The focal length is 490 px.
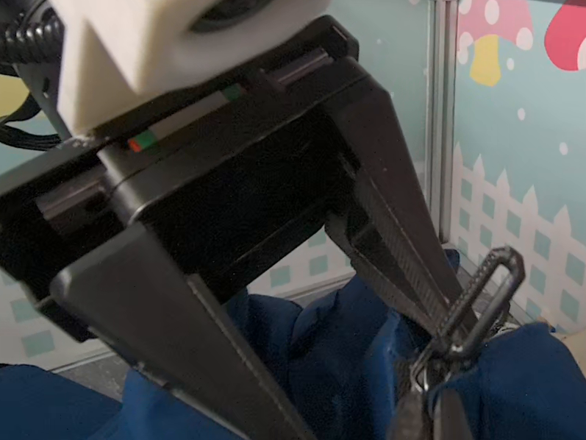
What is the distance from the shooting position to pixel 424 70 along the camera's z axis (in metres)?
0.731

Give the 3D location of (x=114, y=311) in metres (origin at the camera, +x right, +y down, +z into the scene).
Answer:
(-0.037, 0.018, 0.128)

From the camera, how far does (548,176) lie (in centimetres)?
56.7

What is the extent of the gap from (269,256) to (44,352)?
0.669 m

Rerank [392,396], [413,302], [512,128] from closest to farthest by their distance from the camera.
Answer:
[392,396], [413,302], [512,128]

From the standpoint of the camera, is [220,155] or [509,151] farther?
[509,151]

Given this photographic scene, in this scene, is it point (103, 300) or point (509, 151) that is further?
point (509, 151)

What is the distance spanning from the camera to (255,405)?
0.129 meters

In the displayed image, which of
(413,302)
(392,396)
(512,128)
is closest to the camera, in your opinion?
(392,396)

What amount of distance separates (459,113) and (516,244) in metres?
0.212

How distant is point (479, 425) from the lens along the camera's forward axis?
11.2 centimetres

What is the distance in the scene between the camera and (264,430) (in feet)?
0.423

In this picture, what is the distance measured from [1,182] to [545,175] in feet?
1.898

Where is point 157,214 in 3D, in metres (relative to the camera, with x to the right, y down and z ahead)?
(-0.030, -0.002, 0.134)

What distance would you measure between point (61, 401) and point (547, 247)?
555 millimetres

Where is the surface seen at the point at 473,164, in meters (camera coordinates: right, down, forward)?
(0.278, -0.079, 0.723)

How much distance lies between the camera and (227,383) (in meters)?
0.128

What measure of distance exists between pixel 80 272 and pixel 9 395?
0.535 meters

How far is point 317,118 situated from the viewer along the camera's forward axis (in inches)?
5.83

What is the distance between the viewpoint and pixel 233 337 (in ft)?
0.428

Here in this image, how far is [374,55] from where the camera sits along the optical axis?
70.2 centimetres

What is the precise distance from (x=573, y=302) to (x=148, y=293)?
23.06 inches
